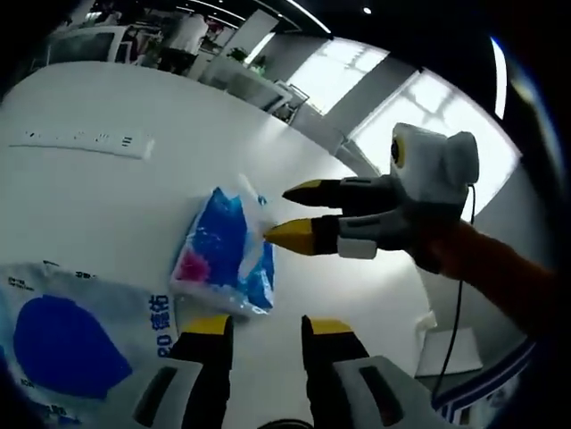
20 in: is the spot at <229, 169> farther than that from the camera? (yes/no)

No

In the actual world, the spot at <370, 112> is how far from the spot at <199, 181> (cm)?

I get 246.4 cm.

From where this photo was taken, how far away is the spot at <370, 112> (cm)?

Close to 184.8 cm.

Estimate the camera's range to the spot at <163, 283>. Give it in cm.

Roughly 14.2 cm from the viewpoint.

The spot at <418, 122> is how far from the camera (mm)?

That's 1415 mm.

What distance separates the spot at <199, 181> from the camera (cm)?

Around 23.7 cm.

